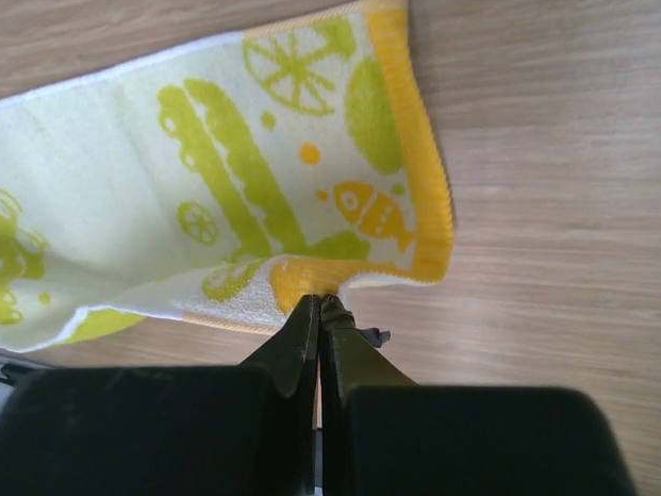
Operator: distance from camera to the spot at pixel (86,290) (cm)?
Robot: 35.4
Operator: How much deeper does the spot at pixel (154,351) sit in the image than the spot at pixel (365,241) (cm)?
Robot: 16.7
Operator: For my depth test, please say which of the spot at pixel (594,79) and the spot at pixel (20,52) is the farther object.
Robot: spot at pixel (20,52)
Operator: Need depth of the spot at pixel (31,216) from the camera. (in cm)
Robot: 33.6
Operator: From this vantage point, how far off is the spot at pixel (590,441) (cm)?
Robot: 3.1
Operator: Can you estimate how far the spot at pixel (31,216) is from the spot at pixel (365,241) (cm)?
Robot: 28.4
